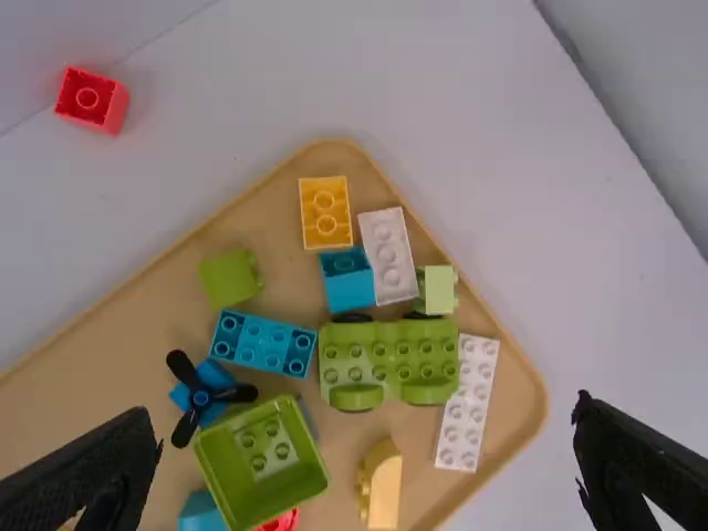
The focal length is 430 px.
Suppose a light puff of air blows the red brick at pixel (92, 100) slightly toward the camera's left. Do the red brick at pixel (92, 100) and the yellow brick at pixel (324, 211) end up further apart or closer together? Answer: further apart
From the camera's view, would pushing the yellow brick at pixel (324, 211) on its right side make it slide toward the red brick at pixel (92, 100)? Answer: yes
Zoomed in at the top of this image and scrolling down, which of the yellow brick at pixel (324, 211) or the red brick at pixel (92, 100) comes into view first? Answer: the red brick
